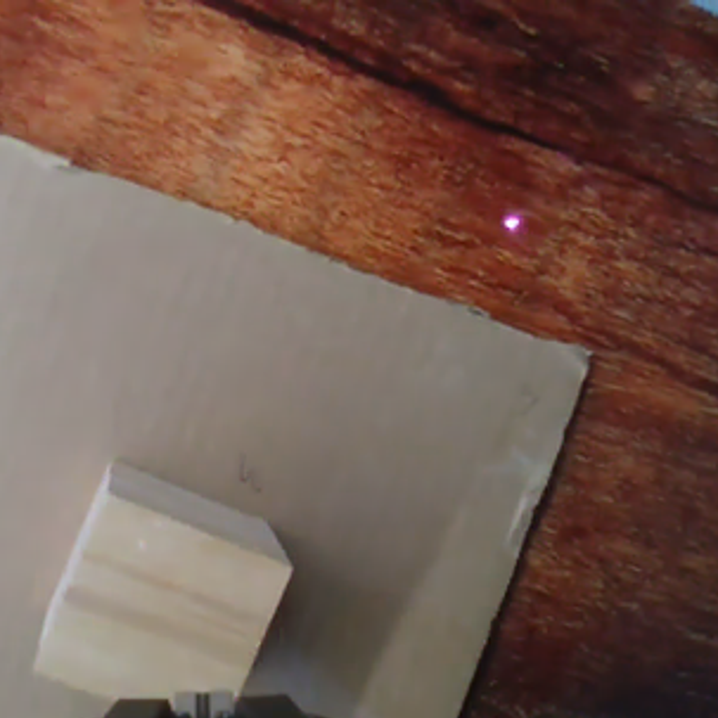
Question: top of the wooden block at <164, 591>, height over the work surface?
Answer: approx. 2.5 in

